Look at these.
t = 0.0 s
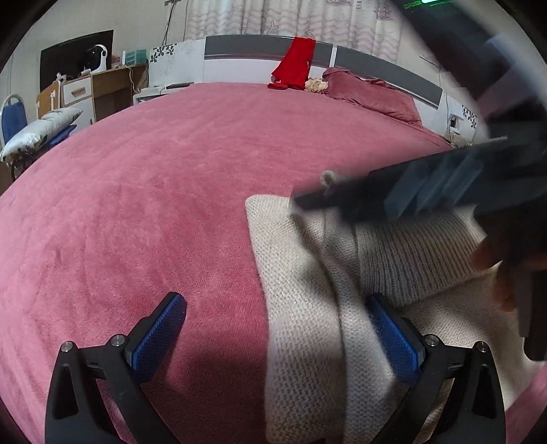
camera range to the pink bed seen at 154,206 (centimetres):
17
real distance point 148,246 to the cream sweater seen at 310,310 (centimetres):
12
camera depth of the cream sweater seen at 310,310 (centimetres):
11
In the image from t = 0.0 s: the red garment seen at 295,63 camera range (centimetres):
114
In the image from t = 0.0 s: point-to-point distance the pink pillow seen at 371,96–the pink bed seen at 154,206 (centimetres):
140
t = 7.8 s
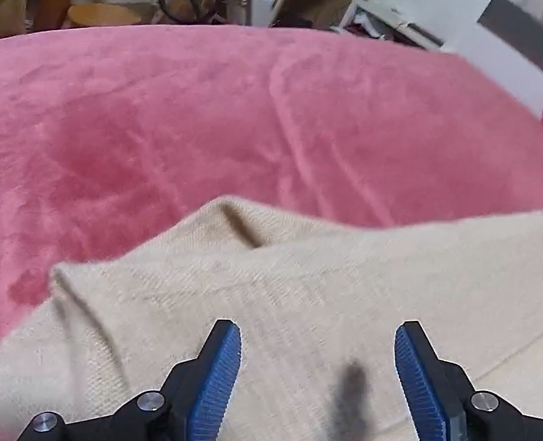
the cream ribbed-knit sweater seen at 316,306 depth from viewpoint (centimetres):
15
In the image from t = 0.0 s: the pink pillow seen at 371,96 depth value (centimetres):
108
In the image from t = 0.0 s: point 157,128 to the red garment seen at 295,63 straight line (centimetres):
125
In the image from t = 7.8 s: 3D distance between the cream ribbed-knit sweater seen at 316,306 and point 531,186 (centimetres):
53
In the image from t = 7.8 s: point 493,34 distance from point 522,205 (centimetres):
156
